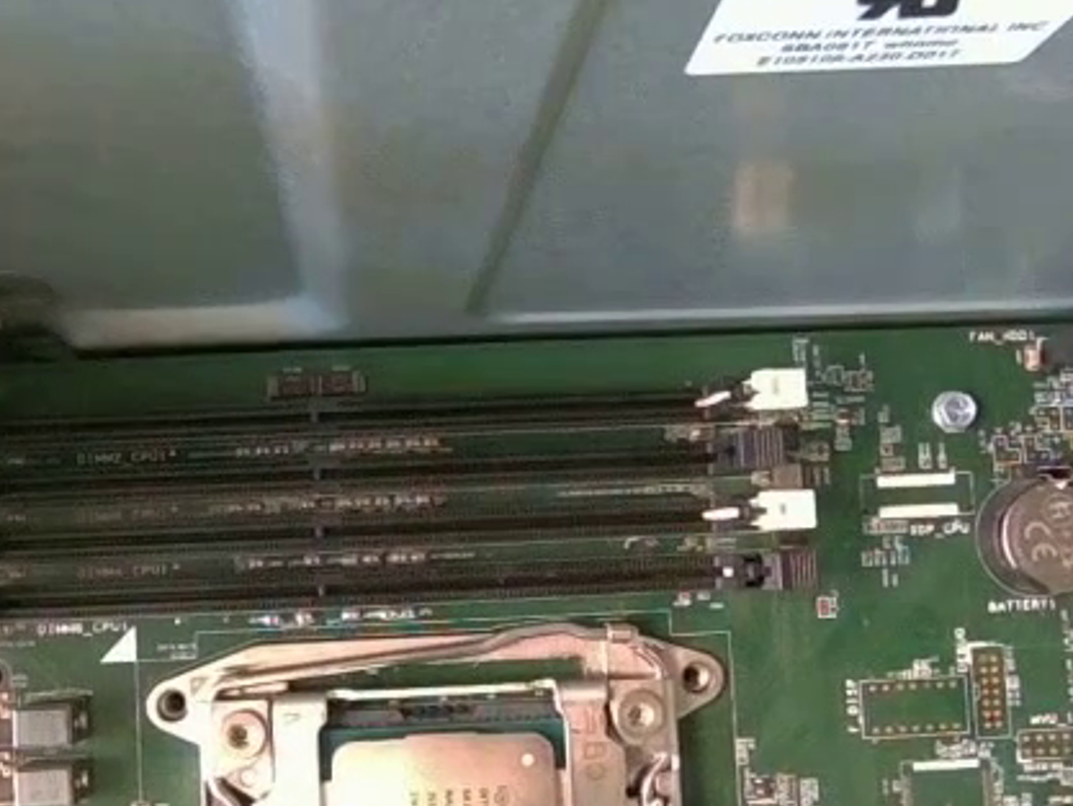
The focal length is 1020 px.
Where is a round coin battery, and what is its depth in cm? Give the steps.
Pixel: (1040, 529)
Edge pixels: (1037, 468), (1050, 596)
Size in the image = sqrt((1050 - 1037)**2 + (596 - 468)**2) = 129 px
True size ~ 2.3 cm
Depth = focal length * true size / size in the image = 1020 * 2.3 / 129 = 18.2 cm
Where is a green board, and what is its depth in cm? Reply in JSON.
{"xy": [868, 629], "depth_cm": 18.6}
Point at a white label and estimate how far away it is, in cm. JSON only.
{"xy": [912, 11], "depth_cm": 8.1}
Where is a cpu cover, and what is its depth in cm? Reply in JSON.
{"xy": [595, 796], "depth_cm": 17.5}
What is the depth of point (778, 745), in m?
0.18
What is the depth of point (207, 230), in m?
0.14
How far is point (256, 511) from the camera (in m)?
0.18
